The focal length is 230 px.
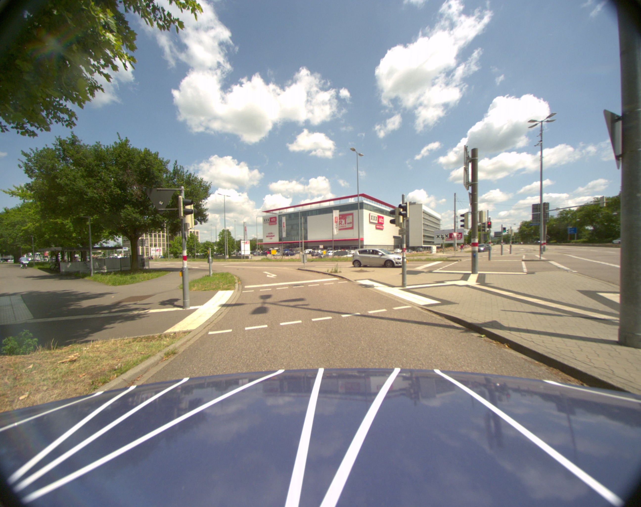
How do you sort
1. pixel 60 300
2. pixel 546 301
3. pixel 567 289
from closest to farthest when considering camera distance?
1. pixel 546 301
2. pixel 567 289
3. pixel 60 300

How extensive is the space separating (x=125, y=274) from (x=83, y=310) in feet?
47.5

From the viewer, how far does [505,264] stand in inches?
657

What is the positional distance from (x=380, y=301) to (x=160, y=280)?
49.1ft

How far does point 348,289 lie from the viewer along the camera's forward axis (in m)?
9.61

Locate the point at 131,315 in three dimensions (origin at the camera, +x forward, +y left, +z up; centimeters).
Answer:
(665, 561, -176)

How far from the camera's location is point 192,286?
36.4 ft

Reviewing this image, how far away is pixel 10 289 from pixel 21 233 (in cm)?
3901

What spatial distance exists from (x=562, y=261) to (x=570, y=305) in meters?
15.7

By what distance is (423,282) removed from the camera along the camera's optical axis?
10570mm

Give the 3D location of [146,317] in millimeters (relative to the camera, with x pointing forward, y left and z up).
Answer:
(6403, 4990, -1746)

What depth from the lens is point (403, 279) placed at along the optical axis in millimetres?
11660

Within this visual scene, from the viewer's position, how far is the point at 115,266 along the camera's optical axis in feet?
74.1

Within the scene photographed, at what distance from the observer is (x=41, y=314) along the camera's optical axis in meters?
7.15

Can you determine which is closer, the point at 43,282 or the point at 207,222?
the point at 43,282

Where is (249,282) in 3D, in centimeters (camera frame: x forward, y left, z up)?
(1330, 425, -154)

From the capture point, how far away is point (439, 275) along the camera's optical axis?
12300 mm

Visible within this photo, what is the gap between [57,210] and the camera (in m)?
15.8

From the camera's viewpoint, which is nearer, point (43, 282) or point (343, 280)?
point (343, 280)

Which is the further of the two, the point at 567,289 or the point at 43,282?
the point at 43,282

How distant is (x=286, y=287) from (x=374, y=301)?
4788 mm

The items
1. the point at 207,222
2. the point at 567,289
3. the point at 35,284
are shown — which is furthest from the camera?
the point at 207,222

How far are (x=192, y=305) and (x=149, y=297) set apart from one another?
10.5ft
